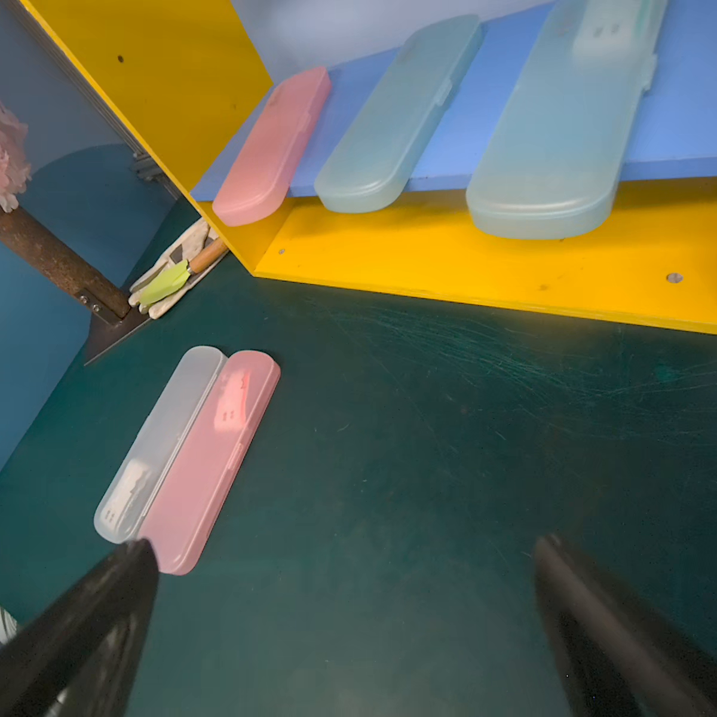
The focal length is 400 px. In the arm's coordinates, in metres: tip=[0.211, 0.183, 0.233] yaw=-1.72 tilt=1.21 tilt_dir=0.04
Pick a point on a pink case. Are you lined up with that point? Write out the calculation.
Pink case: pixel (257, 183)
Where the gripper would land, going straight down: (494, 650)
Error right in the picture ≈ -0.111 m
Error up in the picture ≈ 0.321 m
Picture right, in the arm's axes = (cos(yaw), sin(yaw)) = (cos(-1.72), sin(-1.72)) = (-0.149, -0.989)
Picture up, in the arm's axes = (-sin(yaw), cos(yaw)) = (0.989, -0.149)
Move = error right × picture right + error up × picture up = -0.111 × (-0.149, -0.989) + 0.321 × (0.989, -0.149) = (0.334, 0.062) m
Goal = tip + move = (0.211, 0.183) + (0.334, 0.062) = (0.545, 0.245) m
Length of the move = √(0.334² + 0.062²) = 0.340 m
Lined up (within 0.02 m)? 0.340 ≥ 0.02, so no
